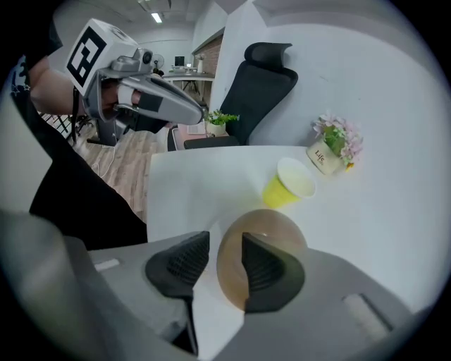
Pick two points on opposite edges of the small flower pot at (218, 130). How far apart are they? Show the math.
Physical size ≈ 12.6 cm
Edges: (206, 128), (225, 131)
Size in pixels = √((225 - 206)² + (131 - 128)²) = 19 px
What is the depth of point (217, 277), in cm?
10.9
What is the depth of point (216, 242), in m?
0.134
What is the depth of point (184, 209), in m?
0.157
